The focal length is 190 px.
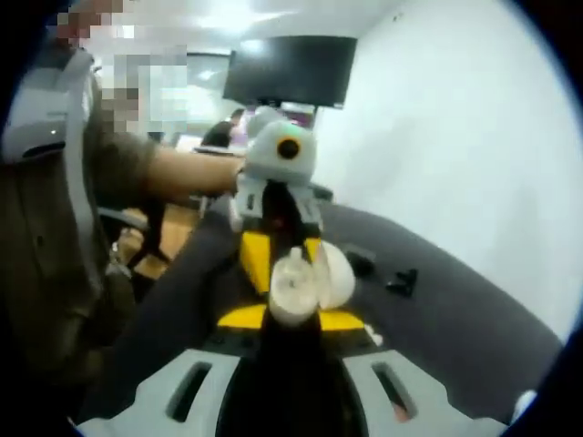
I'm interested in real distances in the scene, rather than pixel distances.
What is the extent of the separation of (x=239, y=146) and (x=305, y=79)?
42.7 centimetres

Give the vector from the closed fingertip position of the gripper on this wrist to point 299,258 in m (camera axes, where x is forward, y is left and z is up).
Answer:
(0.003, 0.006, 0.029)

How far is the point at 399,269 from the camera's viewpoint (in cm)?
26.5

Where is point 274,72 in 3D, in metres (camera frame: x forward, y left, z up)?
(0.672, 0.076, 0.653)

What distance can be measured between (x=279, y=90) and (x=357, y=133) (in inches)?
29.17

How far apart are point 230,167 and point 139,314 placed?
25.4 centimetres

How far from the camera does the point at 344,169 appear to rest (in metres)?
1.353

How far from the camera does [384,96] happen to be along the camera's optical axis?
899 mm

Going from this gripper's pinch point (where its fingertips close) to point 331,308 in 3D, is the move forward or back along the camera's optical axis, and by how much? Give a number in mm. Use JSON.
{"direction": "back", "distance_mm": 27}

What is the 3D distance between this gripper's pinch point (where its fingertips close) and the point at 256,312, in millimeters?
44

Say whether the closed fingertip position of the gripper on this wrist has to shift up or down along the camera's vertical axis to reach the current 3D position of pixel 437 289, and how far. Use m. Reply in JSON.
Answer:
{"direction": "down", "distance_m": 0.050}

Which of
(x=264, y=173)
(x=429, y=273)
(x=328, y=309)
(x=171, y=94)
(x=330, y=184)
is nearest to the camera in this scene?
(x=328, y=309)

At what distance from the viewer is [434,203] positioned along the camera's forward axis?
1.912 ft

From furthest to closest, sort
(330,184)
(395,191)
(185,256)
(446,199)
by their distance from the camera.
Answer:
1. (330,184)
2. (395,191)
3. (446,199)
4. (185,256)

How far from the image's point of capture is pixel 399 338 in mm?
117

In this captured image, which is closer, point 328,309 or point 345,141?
point 328,309

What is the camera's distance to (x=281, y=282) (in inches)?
4.53

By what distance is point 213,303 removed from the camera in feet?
0.393

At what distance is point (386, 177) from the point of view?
88.6 centimetres

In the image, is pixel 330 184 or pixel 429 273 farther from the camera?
pixel 330 184

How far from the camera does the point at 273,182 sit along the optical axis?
0.707ft

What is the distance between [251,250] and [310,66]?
80.5 cm

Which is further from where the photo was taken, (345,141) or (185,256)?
(345,141)

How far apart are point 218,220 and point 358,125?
129.4 cm

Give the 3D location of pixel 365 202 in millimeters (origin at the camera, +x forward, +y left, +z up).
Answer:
(1055, -426, 98)

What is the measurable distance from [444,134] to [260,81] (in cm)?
81.4

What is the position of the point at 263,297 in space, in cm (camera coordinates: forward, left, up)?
(13.7, 2.1, -5.9)
